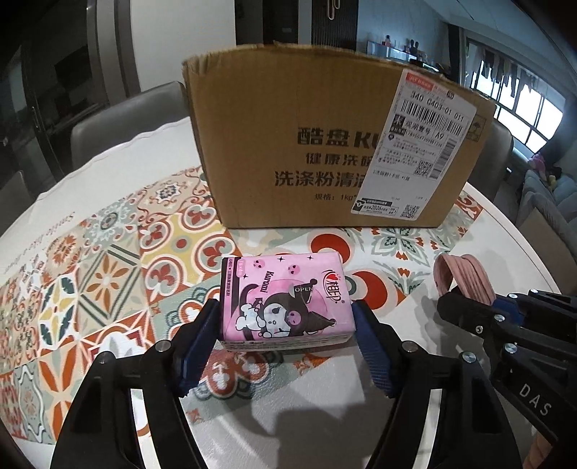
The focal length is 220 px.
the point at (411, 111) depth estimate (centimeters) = 10.8
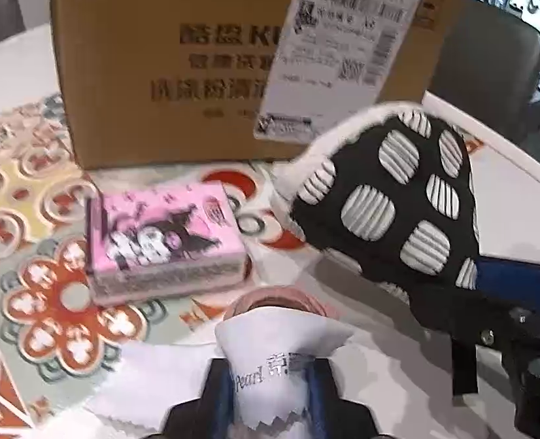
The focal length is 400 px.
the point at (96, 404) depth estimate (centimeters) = 13.4
